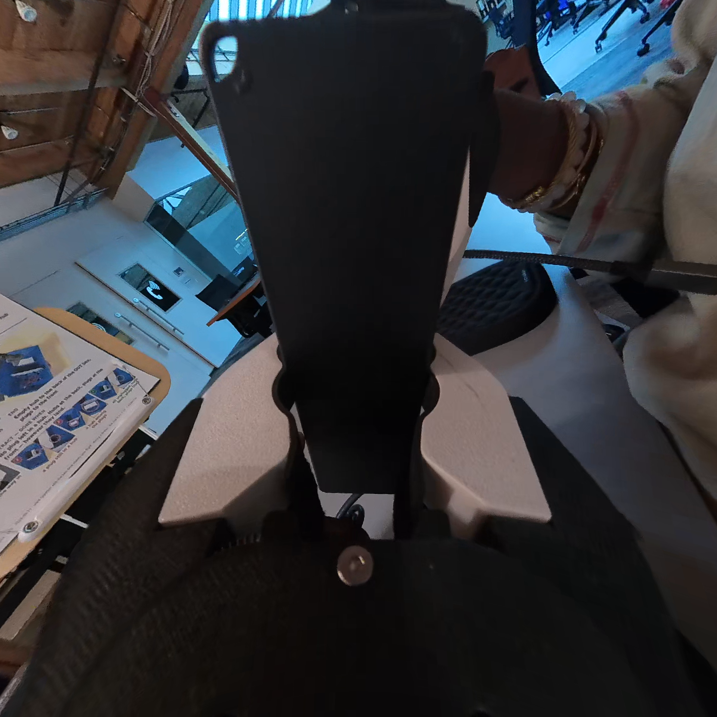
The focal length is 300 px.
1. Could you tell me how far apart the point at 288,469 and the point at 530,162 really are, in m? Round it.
0.24
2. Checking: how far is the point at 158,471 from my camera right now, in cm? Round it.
7
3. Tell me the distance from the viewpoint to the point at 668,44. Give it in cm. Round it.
218
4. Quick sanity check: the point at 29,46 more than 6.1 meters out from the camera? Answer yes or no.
No
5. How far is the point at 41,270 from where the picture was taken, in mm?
3873
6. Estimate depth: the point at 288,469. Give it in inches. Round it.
3
